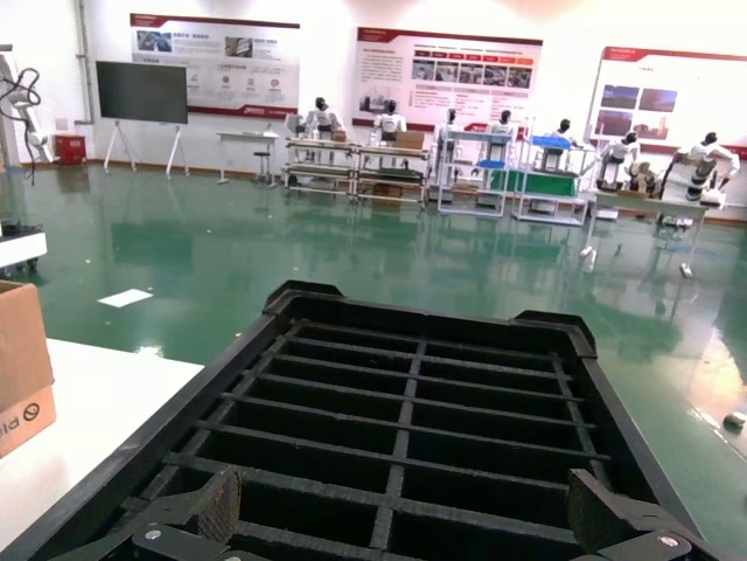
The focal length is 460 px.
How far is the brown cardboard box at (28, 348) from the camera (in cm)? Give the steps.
Actual span ≈ 16.6 cm
Edges: (28, 284), (28, 440)
Span in the image = 440 - 284 = 156 px
Distance = focal length · actual span / span in the image = 460 · 16.6 / 156 = 48.9 cm
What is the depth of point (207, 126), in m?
6.250
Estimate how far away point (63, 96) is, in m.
5.868
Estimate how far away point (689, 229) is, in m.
5.854
